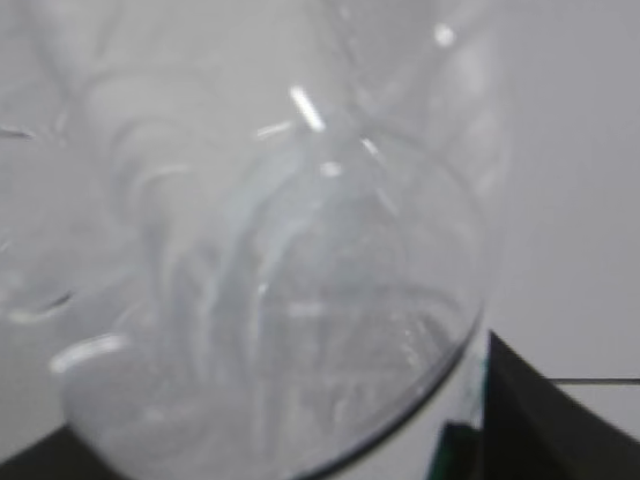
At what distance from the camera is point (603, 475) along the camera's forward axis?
0.066 metres

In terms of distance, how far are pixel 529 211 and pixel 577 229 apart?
0.028 m

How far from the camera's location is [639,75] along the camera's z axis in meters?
0.322

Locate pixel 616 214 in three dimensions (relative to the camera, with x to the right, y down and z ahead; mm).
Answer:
(171, -15, 326)

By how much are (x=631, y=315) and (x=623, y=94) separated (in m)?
0.128

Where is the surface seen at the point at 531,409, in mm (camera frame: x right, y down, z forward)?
(30, 24, 80)

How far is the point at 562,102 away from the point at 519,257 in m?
0.096

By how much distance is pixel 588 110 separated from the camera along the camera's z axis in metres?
0.329

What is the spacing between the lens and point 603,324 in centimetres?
32.6

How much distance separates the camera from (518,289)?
1.115ft

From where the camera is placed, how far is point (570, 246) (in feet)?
1.093

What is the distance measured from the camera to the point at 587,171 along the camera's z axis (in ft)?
1.084

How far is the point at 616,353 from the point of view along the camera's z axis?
323 millimetres

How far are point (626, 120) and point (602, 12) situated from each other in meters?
0.064

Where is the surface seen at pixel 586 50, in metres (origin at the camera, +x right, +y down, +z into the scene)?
(0.155, -0.111, 0.326)

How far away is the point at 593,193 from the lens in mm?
330
